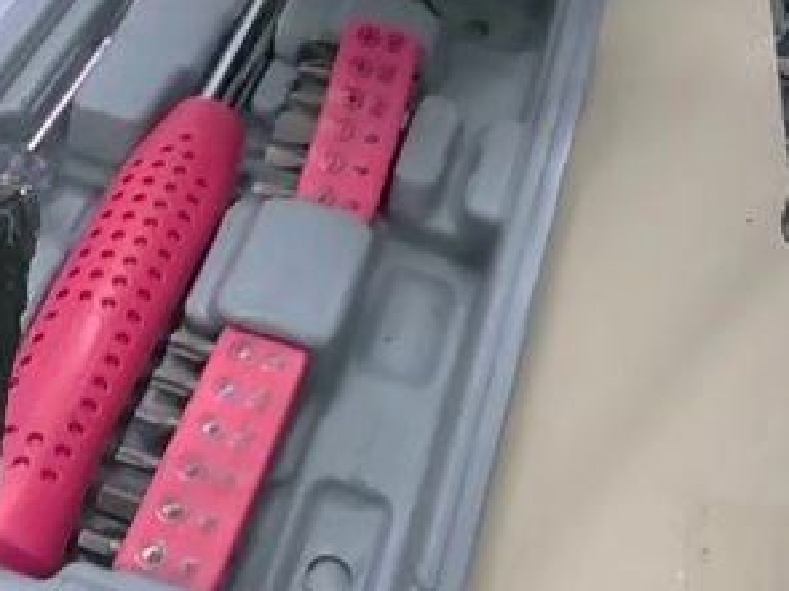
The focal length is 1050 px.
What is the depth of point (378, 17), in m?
0.235
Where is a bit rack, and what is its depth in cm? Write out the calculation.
Pixel: (207, 455)
Edge pixels: (165, 581), (265, 336)
Span in the image = sqrt((265 - 165)^2 + (581 - 336)^2) = 265 px
Physical span: about 4.4 cm
Depth = focal length * physical span / span in the image = 1050 * 4.4 / 265 = 17.4 cm
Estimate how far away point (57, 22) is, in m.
0.220
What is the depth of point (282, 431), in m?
0.175
